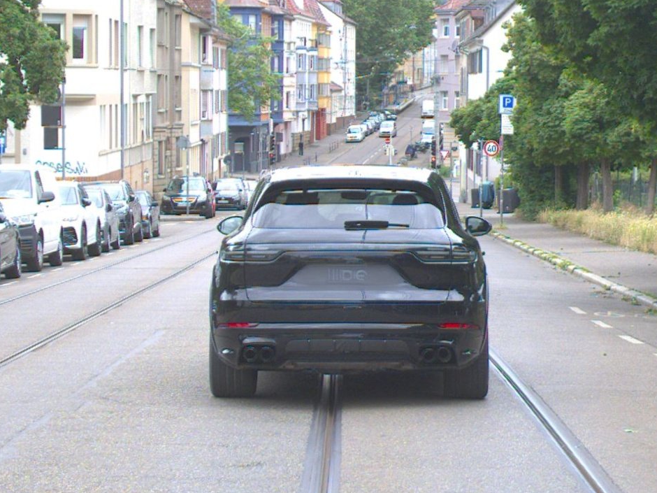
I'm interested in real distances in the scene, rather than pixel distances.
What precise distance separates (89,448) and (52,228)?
29.0 metres

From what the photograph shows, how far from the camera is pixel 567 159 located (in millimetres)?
71267

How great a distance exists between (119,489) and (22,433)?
2726mm

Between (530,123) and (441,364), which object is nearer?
(441,364)

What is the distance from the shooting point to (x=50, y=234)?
42.5m

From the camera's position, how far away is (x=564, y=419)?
52.8 ft

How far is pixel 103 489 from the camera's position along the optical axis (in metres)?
12.5

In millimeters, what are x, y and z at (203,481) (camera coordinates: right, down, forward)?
(-663, 1237, 12758)

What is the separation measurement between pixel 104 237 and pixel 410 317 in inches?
1311

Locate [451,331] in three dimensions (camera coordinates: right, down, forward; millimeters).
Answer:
(826, 561, 16013)

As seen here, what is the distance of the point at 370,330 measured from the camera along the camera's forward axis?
15.9 metres

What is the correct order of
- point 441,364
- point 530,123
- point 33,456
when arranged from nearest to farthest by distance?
point 33,456 → point 441,364 → point 530,123

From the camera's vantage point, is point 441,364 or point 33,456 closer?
point 33,456

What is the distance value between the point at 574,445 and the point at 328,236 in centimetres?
229

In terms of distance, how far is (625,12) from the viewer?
30728mm

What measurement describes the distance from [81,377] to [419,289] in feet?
14.4

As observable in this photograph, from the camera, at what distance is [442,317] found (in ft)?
52.1

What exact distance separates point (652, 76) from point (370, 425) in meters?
18.5

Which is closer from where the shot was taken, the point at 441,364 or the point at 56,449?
the point at 56,449

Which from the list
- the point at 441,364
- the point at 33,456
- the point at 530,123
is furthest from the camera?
the point at 530,123

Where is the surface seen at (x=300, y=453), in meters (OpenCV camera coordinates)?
(-0.16, 1.21, 14.12)

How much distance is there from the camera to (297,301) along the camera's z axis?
52.0ft

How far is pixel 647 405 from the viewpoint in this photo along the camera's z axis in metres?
17.3
